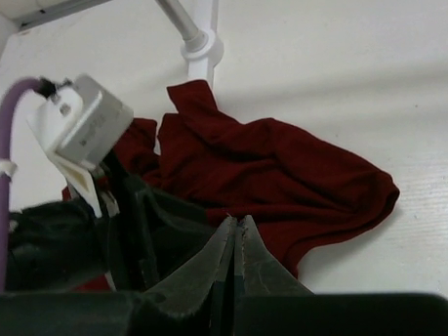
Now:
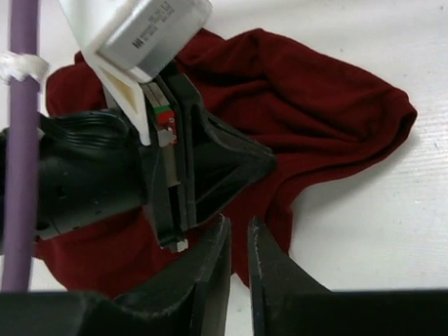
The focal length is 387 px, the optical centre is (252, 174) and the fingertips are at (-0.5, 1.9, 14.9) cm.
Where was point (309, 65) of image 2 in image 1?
[312, 149]
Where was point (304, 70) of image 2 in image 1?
[307, 153]
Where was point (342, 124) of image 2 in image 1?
[338, 198]
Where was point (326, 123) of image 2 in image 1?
[325, 196]
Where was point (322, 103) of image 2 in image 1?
[322, 180]
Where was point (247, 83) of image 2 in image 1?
[258, 161]
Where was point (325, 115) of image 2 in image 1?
[324, 190]
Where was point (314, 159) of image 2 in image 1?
[316, 226]
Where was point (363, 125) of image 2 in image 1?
[355, 199]
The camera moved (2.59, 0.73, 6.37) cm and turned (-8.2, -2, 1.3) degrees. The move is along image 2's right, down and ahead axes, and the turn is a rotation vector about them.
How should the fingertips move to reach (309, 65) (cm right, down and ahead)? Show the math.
In image 1: (312, 149)
Lens distortion: small
With the camera's turn undone = (312, 149) rotated by (8.2, 2, -1.3) degrees = (326, 91)
Parallax in y = 91 - 65 = 26 px
Pixels from centre = 91 - 174 = -83 px
Depth = (focal length · move down - pixels from centre · move ahead) / parallax = (387 · 0.73 - (-83) · 6.37) / 26 = (282.51 - (-528.71)) / 26 = 811.22 / 26 = 31.2 cm
Right of the camera = (x - centre x) · depth / focal length = (309 - 252) · 31.2 / 387 = 4.6 cm
Down from the camera = (y - centre y) · depth / focal length = (65 - 174) · 31.2 / 387 = -8.8 cm
From the fingertips = (right, down, depth) - fingertips = (4.6, -8.8, 31.2) - (-0.5, 1.9, 14.9) = (5.1, -10.7, 16.3) cm
Would closing now pinch that exact spot? no
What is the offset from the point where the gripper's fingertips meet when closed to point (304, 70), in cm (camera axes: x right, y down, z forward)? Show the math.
In image 1: (307, 153)
Lens distortion: small
With the camera's turn undone = (307, 153) rotated by (8.2, 2, -1.3) degrees = (321, 95)
Parallax in y = 95 - 70 = 25 px
Pixels from centre = 95 - 174 = -79 px
Depth = (focal length · move down - pixels from centre · move ahead) / parallax = (387 · 0.73 - (-79) · 6.37) / 25 = (282.51 - (-503.23)) / 25 = 785.74 / 25 = 31.4 cm
Right of the camera = (x - centre x) · depth / focal length = (304 - 252) · 31.4 / 387 = 4.2 cm
Down from the camera = (y - centre y) · depth / focal length = (70 - 174) · 31.4 / 387 = -8.4 cm
From the fingertips = (right, down, depth) - fingertips = (4.2, -8.4, 31.4) - (-0.5, 1.9, 14.9) = (4.7, -10.3, 16.5) cm
Would closing now pinch that exact spot? no
